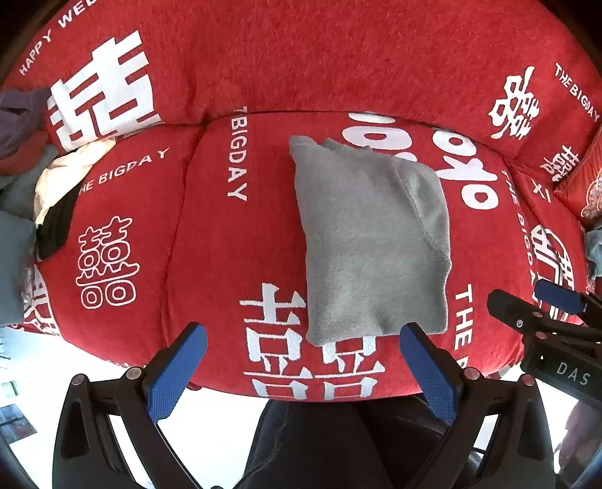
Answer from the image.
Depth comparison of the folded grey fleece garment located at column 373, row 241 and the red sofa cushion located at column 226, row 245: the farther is the red sofa cushion.
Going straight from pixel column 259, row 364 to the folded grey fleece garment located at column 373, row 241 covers 240 mm.
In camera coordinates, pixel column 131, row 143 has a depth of 383 mm.
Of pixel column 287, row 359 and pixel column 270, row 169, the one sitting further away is pixel column 270, row 169.
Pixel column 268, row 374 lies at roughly 321 mm from the camera.
